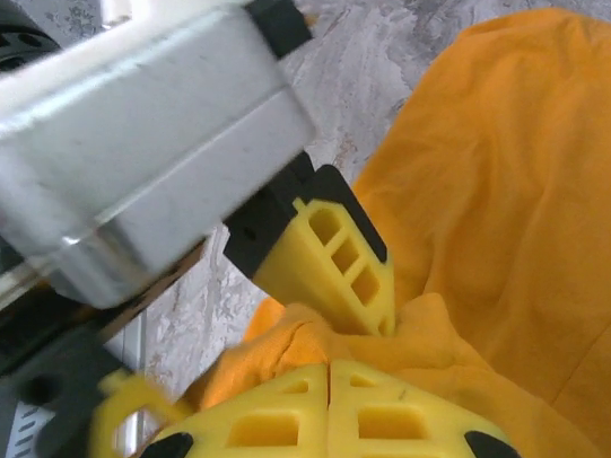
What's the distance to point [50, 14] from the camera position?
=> 58.1 cm
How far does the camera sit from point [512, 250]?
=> 25.5 cm
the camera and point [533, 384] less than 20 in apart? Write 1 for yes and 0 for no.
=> 1
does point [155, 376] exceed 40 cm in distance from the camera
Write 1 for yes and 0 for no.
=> 0
